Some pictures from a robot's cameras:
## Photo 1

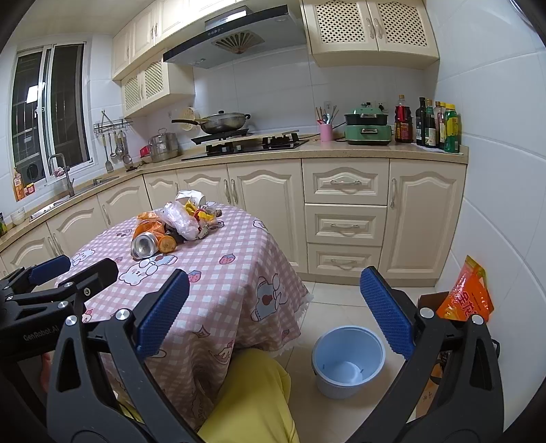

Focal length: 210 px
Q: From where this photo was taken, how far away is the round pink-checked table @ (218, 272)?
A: About 328 mm.
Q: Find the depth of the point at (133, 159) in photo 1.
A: About 1777 mm.
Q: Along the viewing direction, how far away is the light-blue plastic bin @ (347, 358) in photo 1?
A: About 714 mm.
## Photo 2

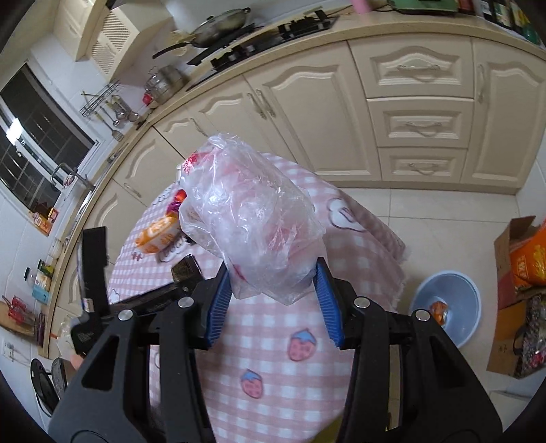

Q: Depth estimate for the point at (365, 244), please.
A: About 200 mm.
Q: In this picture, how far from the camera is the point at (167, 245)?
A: About 333 mm.
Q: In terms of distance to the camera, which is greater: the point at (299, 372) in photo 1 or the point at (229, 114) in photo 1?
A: The point at (229, 114) in photo 1.
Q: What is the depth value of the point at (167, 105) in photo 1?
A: About 1645 mm.
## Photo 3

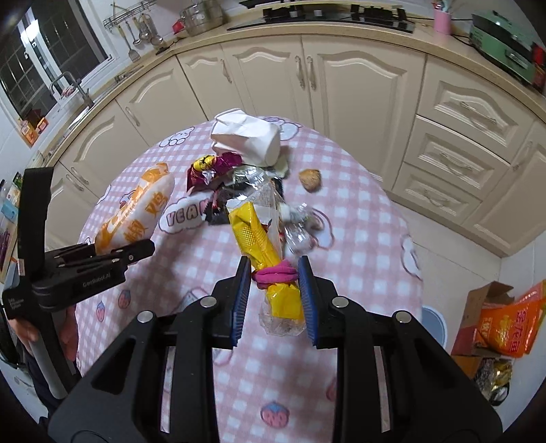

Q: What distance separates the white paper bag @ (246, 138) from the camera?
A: About 230 mm.
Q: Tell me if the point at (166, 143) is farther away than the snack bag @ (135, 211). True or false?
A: True.
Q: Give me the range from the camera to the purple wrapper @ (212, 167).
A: About 244 mm.
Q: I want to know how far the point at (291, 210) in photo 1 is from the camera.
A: About 1075 mm.
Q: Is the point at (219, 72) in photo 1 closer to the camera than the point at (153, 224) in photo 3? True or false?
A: False.
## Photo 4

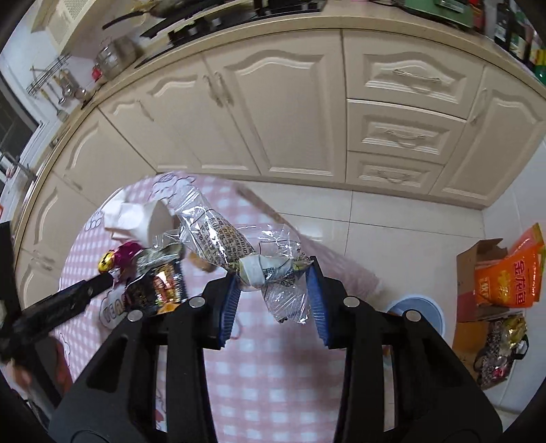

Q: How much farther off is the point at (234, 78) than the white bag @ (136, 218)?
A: About 361 mm.
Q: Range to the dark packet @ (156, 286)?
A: About 193 mm.
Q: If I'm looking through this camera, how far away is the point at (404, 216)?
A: About 850 mm.
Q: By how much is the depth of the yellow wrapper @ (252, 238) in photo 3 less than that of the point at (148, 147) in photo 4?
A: 916 mm.
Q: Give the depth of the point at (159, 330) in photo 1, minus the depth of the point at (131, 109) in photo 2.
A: -1289 mm.
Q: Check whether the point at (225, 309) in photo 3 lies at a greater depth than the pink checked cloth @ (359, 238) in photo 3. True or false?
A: False.
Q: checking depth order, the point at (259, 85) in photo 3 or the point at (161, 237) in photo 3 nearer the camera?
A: The point at (161, 237) in photo 3.
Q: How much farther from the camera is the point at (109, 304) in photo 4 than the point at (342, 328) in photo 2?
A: 141 mm.
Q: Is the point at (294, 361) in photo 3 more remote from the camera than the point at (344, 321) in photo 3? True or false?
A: True.
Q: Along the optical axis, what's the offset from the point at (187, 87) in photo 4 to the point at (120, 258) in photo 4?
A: About -406 mm.
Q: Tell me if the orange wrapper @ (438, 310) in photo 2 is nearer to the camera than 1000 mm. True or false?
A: True.
